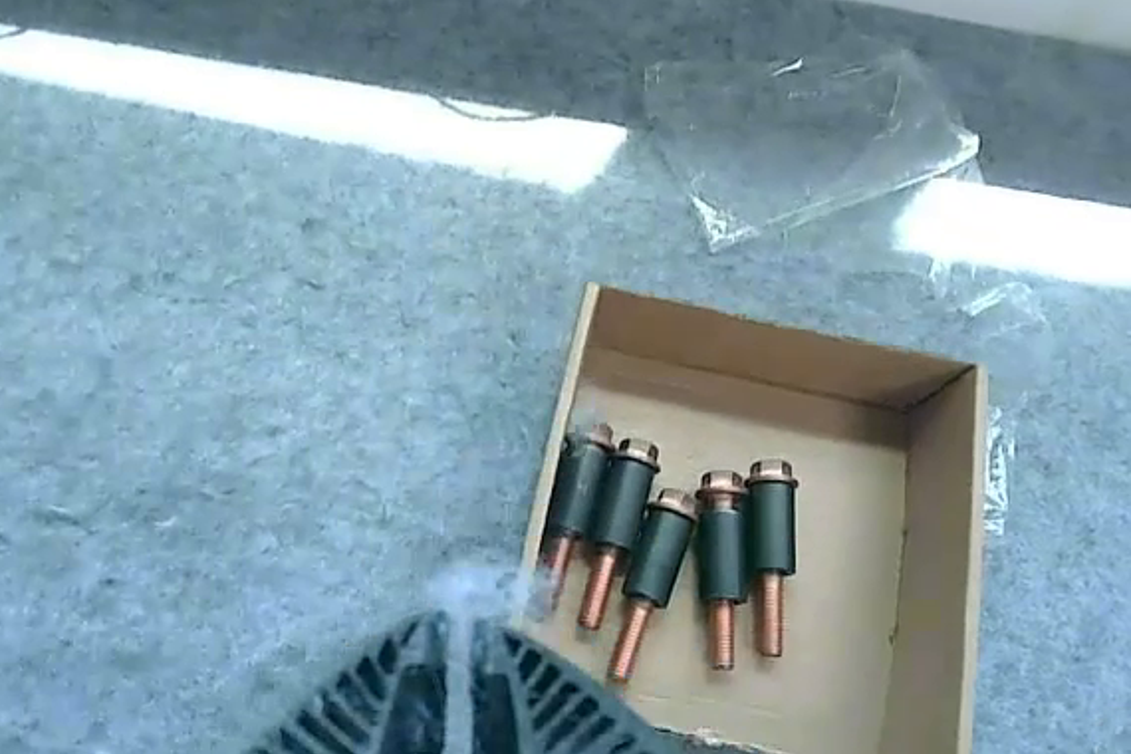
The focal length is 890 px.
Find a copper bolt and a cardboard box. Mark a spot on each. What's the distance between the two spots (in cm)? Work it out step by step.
Copper bolt: at (639, 610), depth: about 33.1 cm
Cardboard box: at (878, 427), depth: about 37.1 cm
Offset across the image: about 12.5 cm
Depth offset = 37.1 - 33.1 = 4.0 cm
Total distance = sqrt(offset across the image^2 + depth offset^2) = sqrt(12.5^2 + 4.0^2) = 13.1 cm
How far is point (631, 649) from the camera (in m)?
0.327
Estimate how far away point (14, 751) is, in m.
0.316
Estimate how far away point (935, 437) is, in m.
0.346
